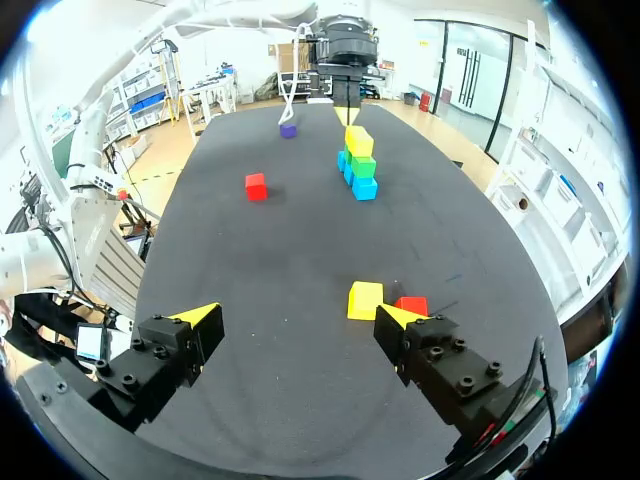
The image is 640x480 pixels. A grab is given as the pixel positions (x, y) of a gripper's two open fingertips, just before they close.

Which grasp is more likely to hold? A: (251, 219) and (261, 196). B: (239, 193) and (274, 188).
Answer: B

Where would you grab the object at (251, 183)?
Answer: [[242, 193], [271, 188]]

